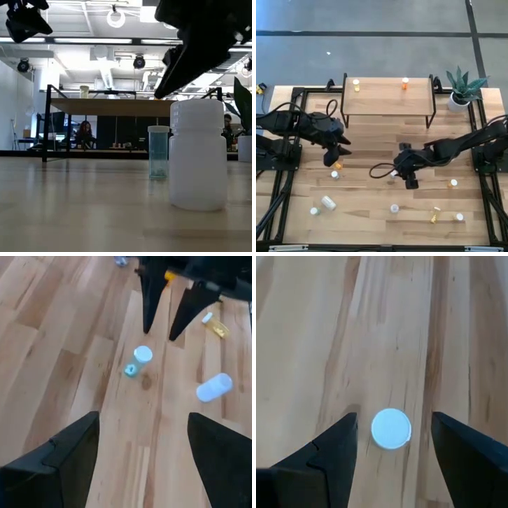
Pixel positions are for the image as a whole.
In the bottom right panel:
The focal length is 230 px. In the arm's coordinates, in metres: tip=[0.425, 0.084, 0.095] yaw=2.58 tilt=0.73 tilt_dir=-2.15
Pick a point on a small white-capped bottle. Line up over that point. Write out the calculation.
Small white-capped bottle: at (391, 428)
Where the gripper would land: (391, 434)
Offset right in the picture ~ 0.000 m
Offset up in the picture ~ 0.004 m
Picture right, in the arm's axes = (cos(yaw), sin(yaw)) = (cos(2.58), sin(2.58)) = (-0.846, 0.533)
Picture up, in the arm's axes = (-sin(yaw), cos(yaw)) = (-0.533, -0.846)
Move = offset right * picture right + offset up * picture up = 0.000 * (-0.846, 0.533) + 0.004 * (-0.533, -0.846) = (-0.002, -0.003) m
Target = tip + move = (0.425, 0.084) + (-0.002, -0.003) = (0.423, 0.081) m
Distance to move = sqrt((-0.002)**2 + (-0.003)**2) = 0.004 m
Already lined up (within 0.02 m)? 0.004 < 0.02, so yes
